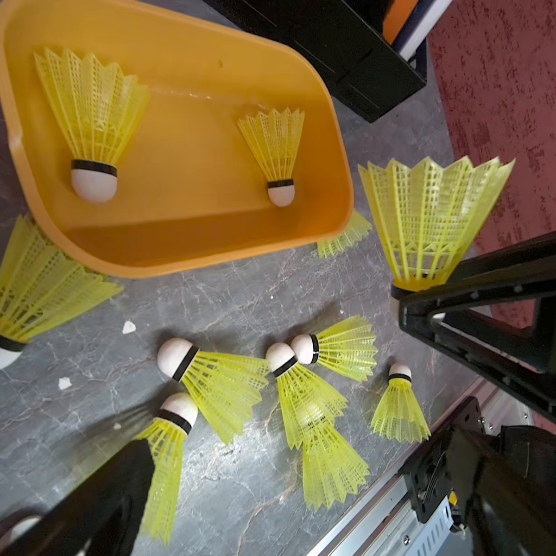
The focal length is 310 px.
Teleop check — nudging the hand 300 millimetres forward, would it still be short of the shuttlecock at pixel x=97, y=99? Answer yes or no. no
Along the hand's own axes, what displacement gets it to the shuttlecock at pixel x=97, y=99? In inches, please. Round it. left 5, up 4, forward 6
